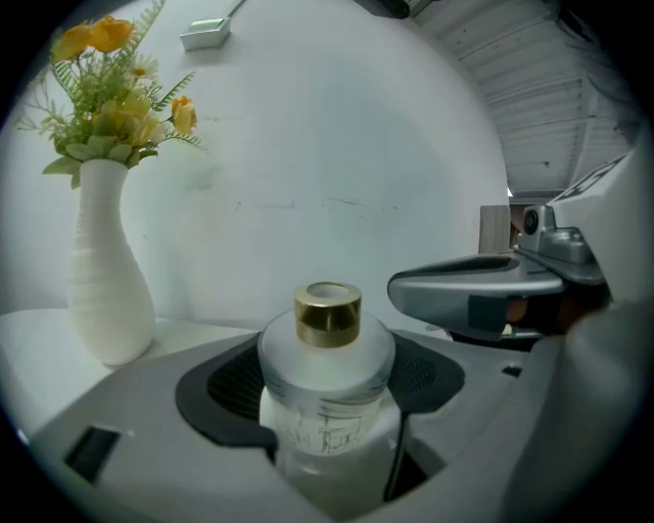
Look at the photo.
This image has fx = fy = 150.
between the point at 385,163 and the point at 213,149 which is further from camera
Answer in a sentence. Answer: I think the point at 385,163.
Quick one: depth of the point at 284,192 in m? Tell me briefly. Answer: Depth: 0.215 meters.
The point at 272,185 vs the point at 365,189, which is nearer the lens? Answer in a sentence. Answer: That's the point at 272,185.
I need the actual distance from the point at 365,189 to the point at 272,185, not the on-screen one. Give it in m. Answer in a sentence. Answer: It's about 0.161 meters.
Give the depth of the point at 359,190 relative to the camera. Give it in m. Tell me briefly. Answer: 0.259 meters or so.
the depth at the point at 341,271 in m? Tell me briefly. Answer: 0.266 meters or so.
